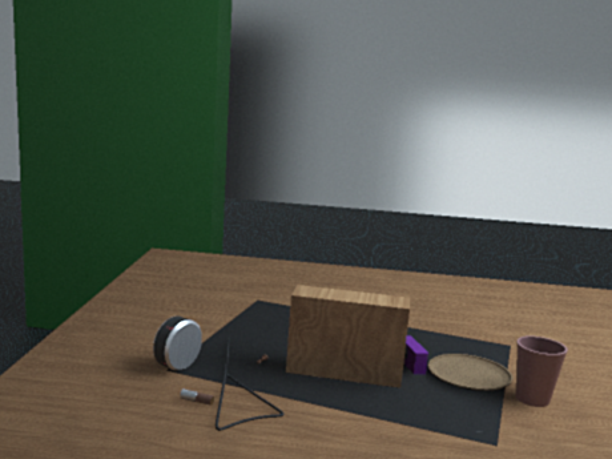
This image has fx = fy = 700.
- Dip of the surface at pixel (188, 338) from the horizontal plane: 90 degrees
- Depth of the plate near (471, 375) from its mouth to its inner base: 0.008 m
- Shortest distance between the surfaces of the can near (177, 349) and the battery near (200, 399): 0.072 m
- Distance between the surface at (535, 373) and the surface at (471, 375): 0.130 m
